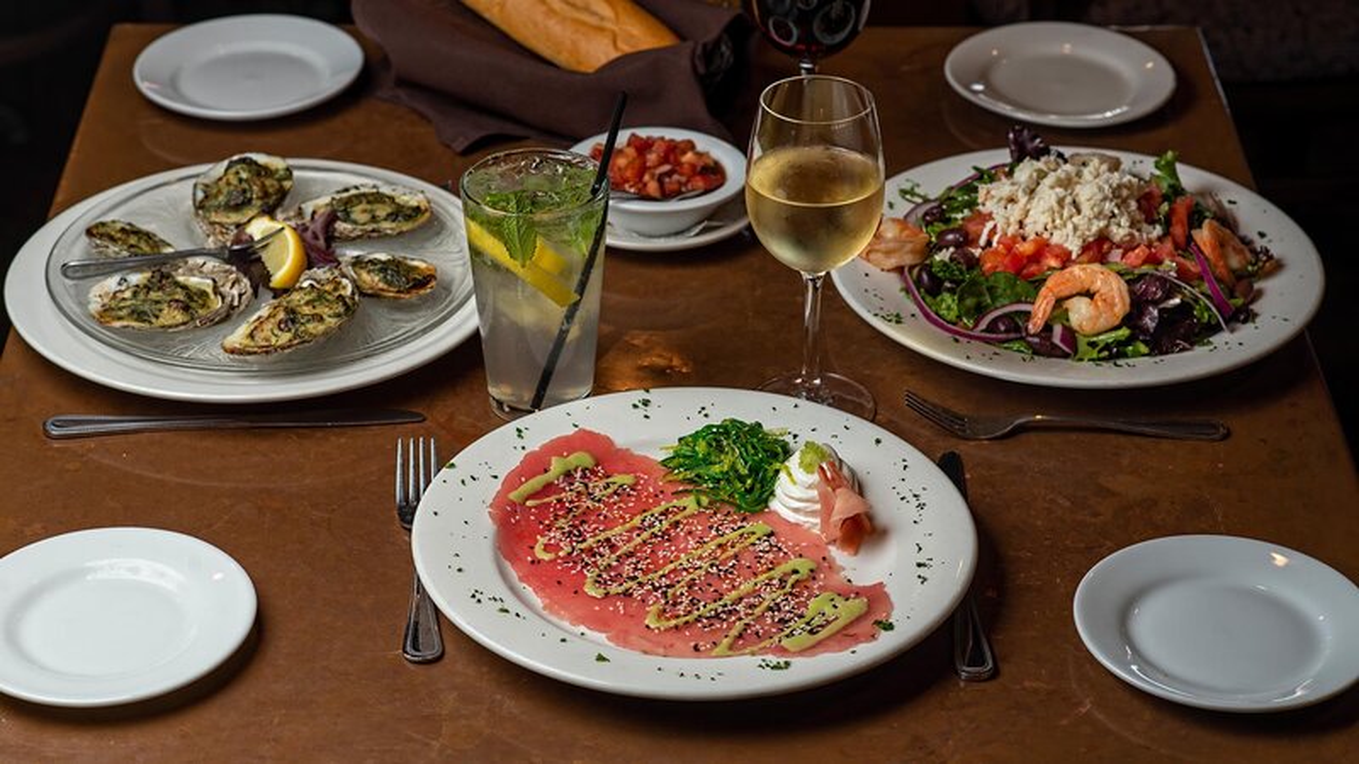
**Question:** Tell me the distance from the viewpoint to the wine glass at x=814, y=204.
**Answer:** About 139 centimetres.

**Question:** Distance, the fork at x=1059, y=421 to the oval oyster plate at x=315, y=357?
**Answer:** About 46 centimetres.

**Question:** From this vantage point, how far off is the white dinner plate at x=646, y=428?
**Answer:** About 142 centimetres.

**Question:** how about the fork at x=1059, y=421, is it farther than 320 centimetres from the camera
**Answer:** No.

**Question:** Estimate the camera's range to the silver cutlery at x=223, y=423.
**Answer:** About 146 centimetres.

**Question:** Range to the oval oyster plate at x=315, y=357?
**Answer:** About 149 centimetres.

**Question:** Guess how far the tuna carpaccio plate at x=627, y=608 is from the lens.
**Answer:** About 129 centimetres.

